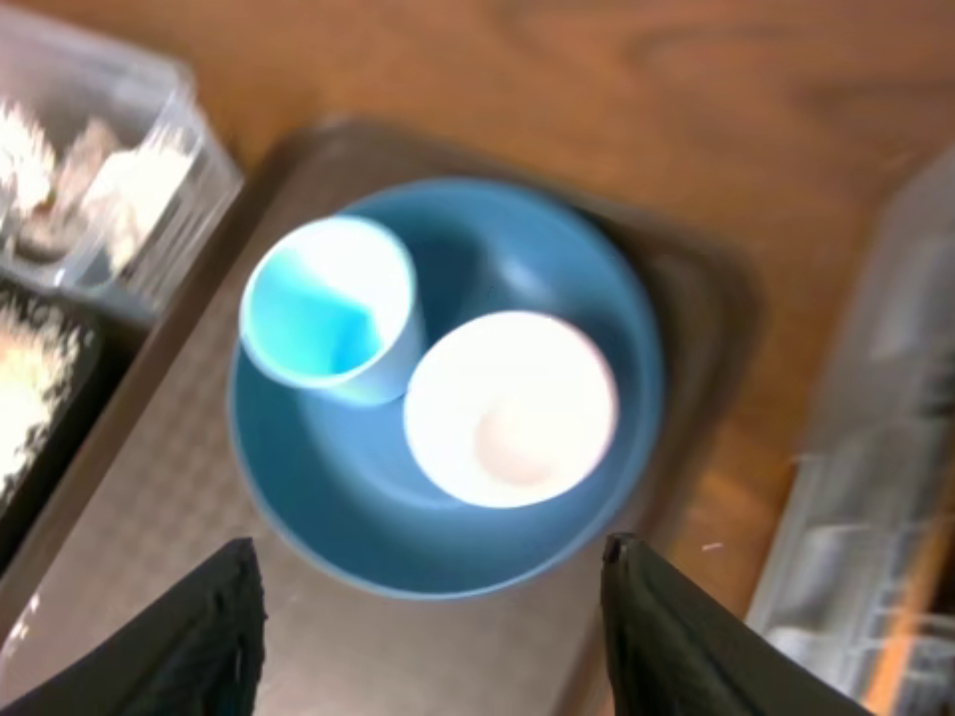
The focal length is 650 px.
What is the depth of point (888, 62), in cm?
35.9
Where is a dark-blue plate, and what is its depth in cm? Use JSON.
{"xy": [510, 251], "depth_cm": 34.6}
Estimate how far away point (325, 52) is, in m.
0.44
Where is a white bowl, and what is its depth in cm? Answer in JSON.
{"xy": [510, 394], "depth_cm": 26.6}
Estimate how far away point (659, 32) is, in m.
0.39
